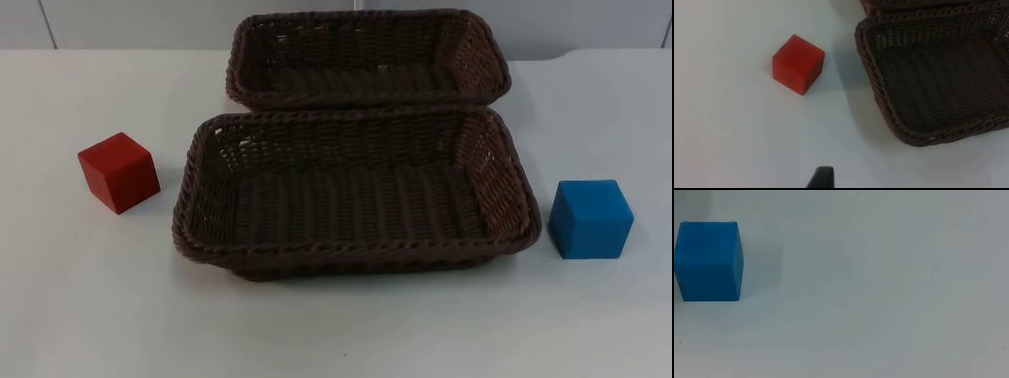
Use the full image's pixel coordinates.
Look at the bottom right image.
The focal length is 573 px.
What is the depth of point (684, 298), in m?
0.498
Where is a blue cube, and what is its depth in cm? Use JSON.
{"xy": [709, 262], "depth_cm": 46.3}
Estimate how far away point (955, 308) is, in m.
0.494
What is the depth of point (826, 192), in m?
0.593
